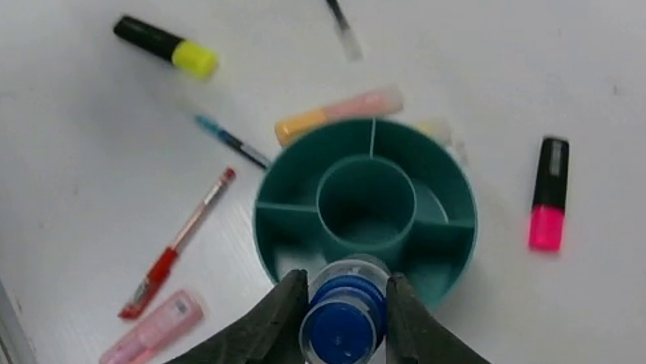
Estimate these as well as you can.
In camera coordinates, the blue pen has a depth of 46.7 centimetres.
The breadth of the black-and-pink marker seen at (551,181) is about 2.7 centimetres.
